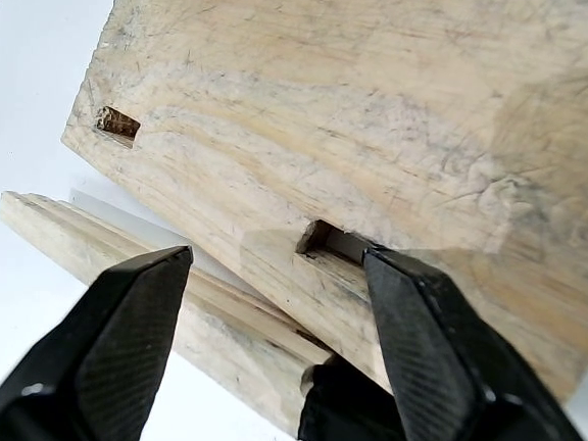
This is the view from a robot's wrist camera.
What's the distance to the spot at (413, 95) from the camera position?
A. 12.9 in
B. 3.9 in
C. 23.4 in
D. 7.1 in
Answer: B
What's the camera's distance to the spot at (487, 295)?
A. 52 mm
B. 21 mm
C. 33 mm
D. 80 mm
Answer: D
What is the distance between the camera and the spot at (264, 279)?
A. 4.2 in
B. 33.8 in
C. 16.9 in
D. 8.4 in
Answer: A
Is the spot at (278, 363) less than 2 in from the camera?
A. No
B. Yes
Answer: A
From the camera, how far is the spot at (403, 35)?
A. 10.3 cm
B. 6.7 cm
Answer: A
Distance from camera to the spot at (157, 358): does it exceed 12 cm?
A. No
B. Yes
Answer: A
